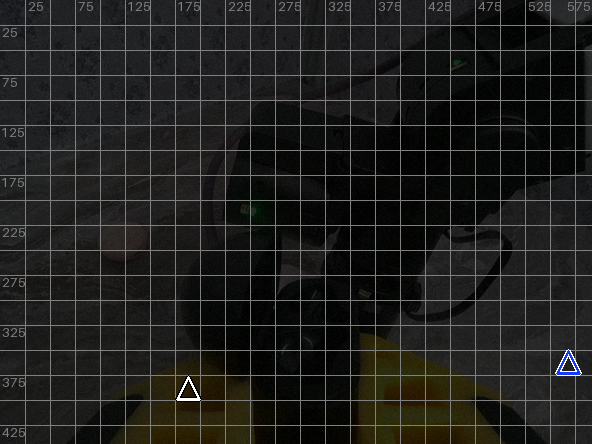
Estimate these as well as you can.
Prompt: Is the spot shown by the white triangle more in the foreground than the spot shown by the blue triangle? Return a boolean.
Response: true

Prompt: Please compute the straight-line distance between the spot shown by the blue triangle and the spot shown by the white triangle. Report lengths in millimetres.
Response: 449 millimeters

